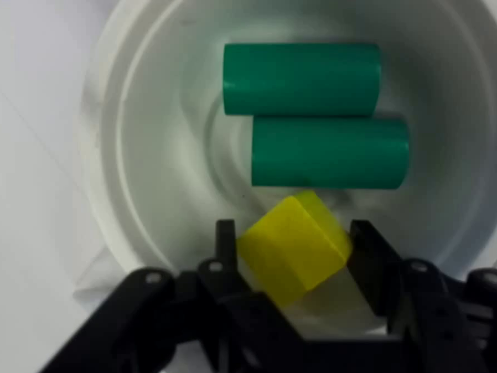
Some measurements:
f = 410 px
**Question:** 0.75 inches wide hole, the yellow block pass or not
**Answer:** no

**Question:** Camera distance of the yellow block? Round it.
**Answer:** 6 inches

